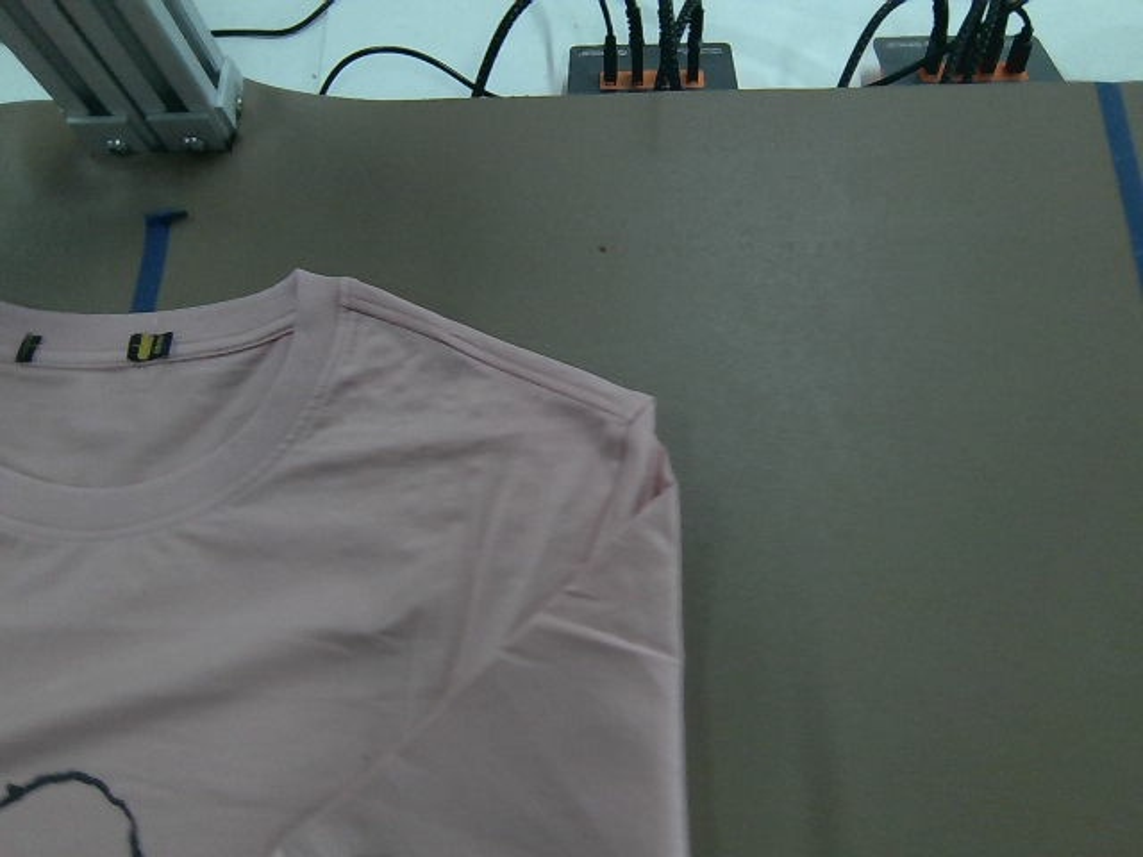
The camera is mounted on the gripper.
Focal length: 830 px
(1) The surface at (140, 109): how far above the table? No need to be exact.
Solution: Approx. 1 inch.
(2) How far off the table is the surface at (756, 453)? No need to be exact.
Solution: Approx. 0 inches.
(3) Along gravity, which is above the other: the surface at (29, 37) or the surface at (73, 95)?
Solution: The surface at (29, 37).
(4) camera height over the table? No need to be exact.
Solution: Approx. 11 inches.
